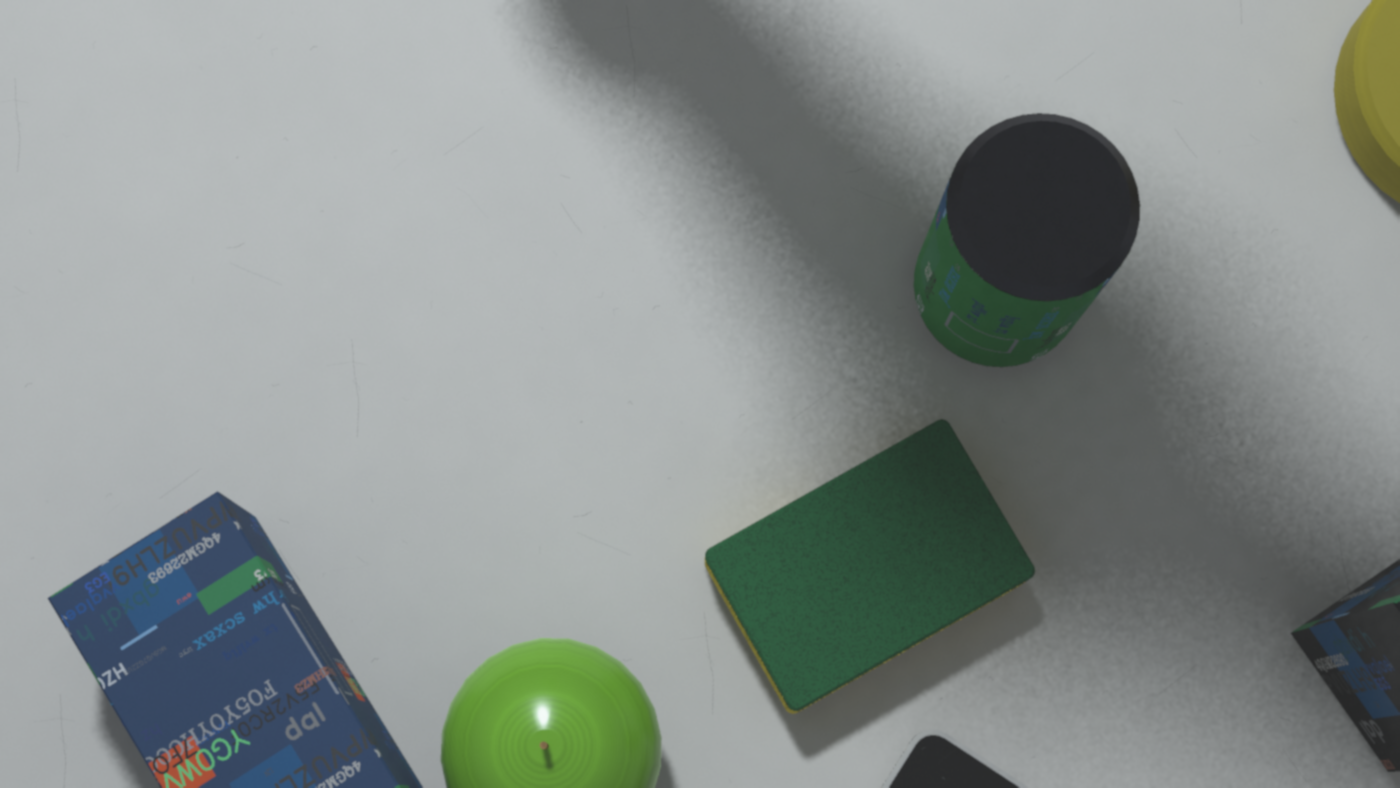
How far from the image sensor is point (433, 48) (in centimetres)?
88.6

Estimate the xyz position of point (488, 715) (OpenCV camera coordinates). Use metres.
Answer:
(-0.074, 0.112, 0.770)

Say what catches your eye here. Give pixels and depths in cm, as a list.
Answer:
- sponge (868, 565): 82.0 cm

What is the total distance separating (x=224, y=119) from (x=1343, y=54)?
44.4 cm

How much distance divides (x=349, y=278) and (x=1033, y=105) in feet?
0.917

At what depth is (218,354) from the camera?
0.863 m

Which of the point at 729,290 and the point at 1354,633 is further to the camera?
the point at 729,290

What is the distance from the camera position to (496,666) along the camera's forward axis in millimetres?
784

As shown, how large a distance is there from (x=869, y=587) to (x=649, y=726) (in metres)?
0.099

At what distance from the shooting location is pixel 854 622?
81.6 centimetres

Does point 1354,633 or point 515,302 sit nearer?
point 1354,633

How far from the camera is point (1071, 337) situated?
0.865m

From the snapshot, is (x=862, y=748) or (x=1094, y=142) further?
(x=862, y=748)

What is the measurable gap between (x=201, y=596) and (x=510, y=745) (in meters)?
0.120

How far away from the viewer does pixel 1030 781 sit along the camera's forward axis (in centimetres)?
83.3

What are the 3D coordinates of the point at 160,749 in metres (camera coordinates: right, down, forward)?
(-0.186, 0.123, 0.764)

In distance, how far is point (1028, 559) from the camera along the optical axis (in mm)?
821

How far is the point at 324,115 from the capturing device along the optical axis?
88.1cm
